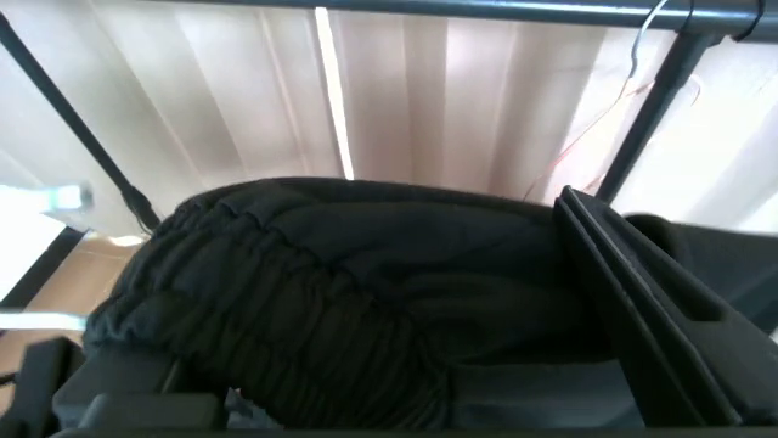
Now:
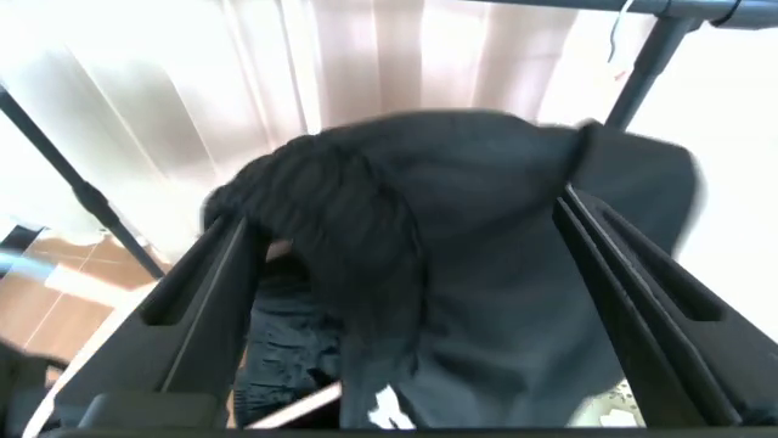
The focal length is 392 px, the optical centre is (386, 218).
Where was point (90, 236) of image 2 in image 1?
[132, 238]
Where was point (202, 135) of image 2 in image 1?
[238, 145]
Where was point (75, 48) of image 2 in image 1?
[129, 64]
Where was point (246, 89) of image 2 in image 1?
[280, 102]
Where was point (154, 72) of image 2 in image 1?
[197, 86]
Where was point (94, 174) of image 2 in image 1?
[141, 180]
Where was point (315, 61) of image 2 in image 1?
[346, 76]
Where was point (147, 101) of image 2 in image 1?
[190, 112]
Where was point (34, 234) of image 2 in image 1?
[80, 235]
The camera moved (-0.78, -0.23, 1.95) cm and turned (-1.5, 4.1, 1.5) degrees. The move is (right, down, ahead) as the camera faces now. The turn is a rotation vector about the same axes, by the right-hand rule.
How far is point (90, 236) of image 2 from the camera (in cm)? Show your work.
Same point in image 1: (132, 238)
Lens distortion: small
Without the rotation = (132, 238) rotated by (1.5, -4.1, -1.5) degrees = (91, 236)
Shift in x = 91 - 90 = 1 px, too small to triangulate
Depth by eye: about 151.6 cm
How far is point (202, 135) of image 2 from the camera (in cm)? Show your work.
Same point in image 1: (238, 145)
Lens distortion: small
Without the rotation = (238, 145) rotated by (1.5, -4.1, -1.5) degrees = (202, 136)
Shift in y = 136 - 135 = 1 px, too small to triangulate
Depth by eye: about 84.4 cm
